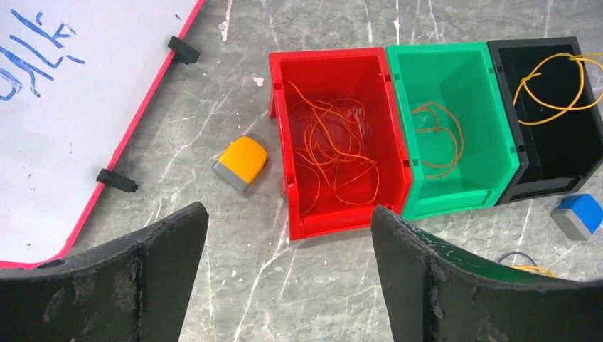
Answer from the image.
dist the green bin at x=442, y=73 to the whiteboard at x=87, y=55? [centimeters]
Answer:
~37.6 centimeters
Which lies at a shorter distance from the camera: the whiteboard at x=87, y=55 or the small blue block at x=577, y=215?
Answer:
the whiteboard
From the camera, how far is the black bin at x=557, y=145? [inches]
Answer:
~14.9 inches
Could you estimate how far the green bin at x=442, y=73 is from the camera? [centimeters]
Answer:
~37.3 centimeters
